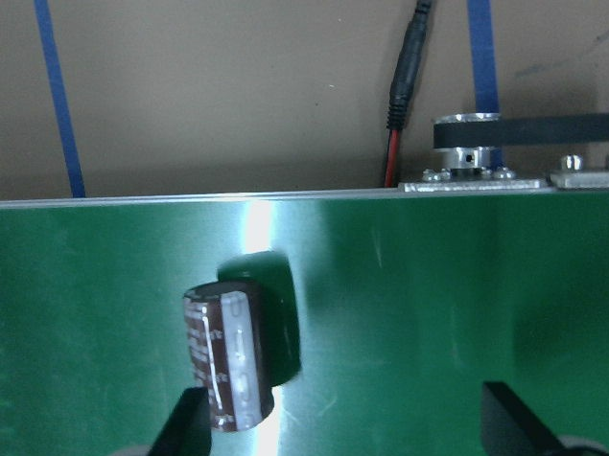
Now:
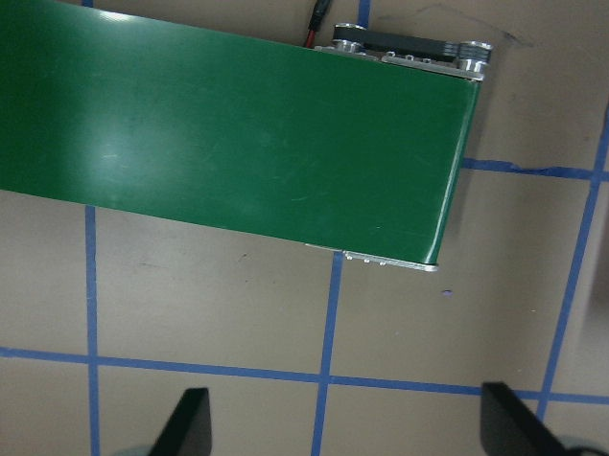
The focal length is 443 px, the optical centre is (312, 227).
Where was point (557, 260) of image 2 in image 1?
out of view
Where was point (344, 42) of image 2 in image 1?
[459, 151]
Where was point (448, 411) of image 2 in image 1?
out of view
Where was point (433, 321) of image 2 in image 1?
out of view
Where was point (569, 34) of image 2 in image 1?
out of view
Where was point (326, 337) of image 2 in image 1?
out of view
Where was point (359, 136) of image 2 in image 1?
[531, 345]
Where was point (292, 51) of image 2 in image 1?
[356, 203]
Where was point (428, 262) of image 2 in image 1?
out of view
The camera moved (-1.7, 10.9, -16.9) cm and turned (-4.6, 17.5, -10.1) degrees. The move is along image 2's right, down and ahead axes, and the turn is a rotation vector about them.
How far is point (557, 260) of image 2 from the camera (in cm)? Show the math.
Match in image 1: out of view, so can't triangulate
Depth ≈ 44.2 cm
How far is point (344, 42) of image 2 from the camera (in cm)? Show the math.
Match in image 1: (459, 151)
Lens distortion: small
With the camera's turn undone = (459, 151) rotated by (4.6, -17.5, 10.1) degrees = (334, 133)
Disparity in y = 133 − 42 = 91 px
Pixels from centre = 133 − 227 = -94 px
Depth = (focal length × move down − pixels from centre × move ahead) ÷ disparity = (443 × 10.9 − (-94) × (-16.9)) ÷ 91 = (4828.7 − 1588.6) ÷ 91 = 3240.1 ÷ 91 = 35.6 cm
